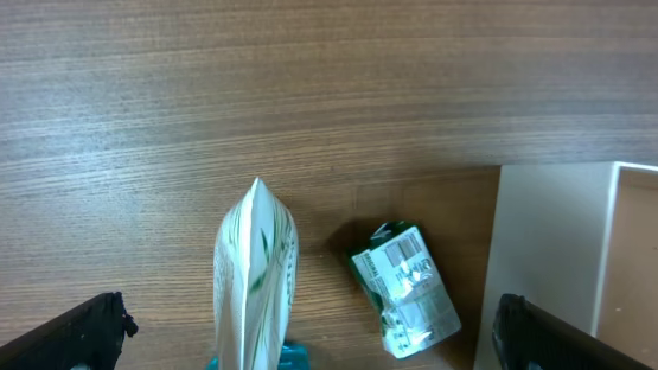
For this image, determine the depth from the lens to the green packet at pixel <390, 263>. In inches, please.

10.6 inches.

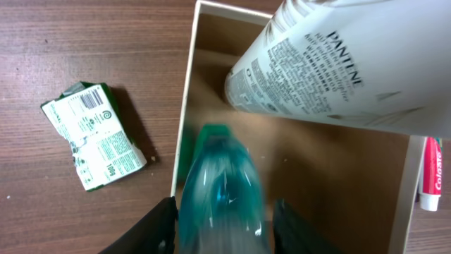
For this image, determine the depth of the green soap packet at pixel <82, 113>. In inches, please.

7.7 inches.

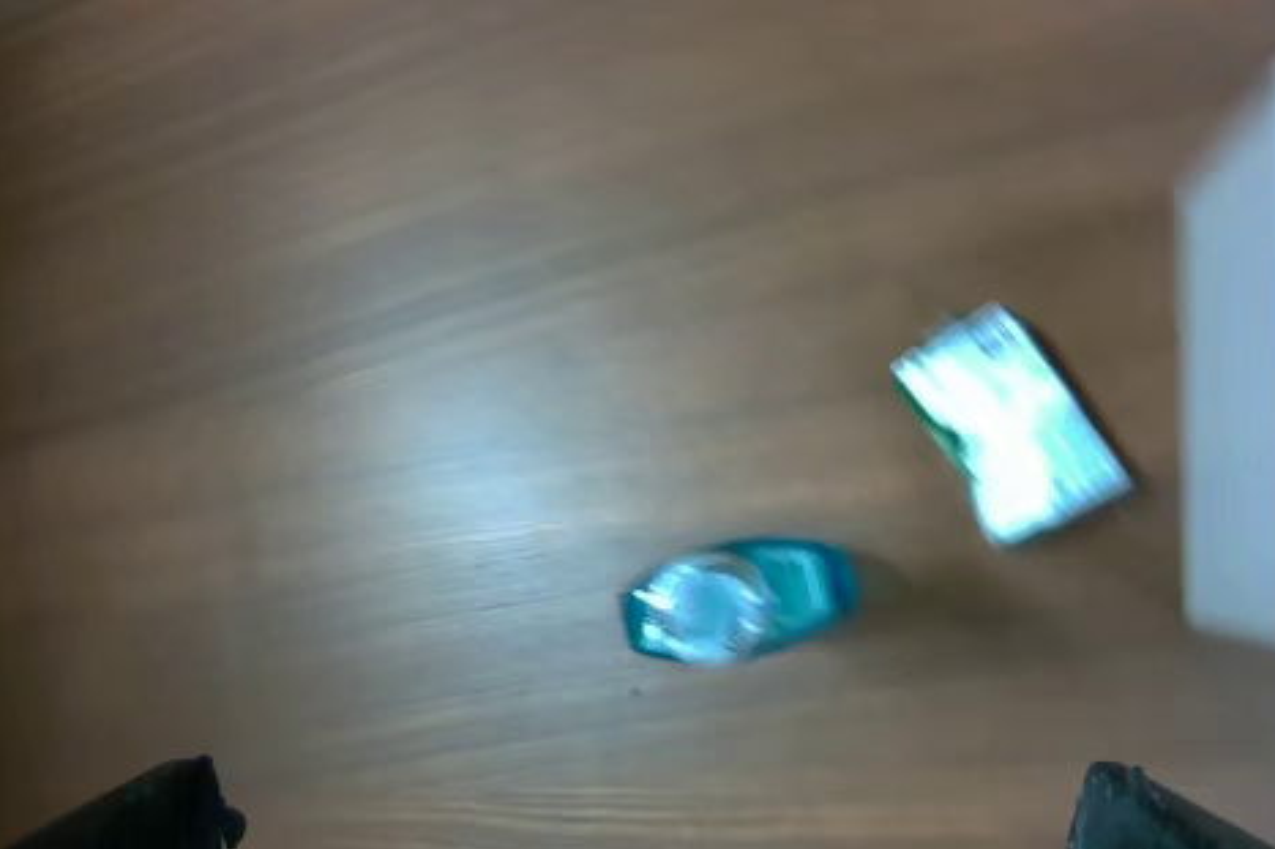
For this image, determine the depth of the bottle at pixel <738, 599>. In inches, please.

9.7 inches.

